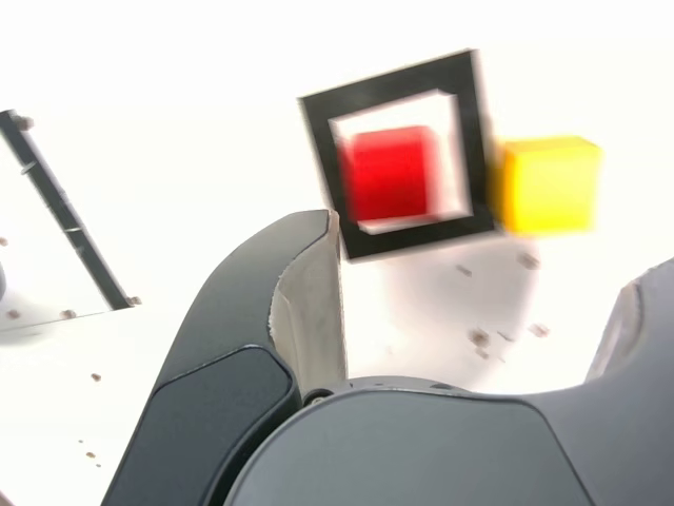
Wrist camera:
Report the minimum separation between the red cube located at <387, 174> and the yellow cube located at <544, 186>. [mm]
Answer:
36mm
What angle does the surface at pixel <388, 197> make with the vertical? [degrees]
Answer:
89°
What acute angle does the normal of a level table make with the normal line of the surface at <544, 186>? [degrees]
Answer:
2°
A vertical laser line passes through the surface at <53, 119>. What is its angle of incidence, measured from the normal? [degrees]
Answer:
0°
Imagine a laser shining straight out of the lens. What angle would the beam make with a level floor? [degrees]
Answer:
61°
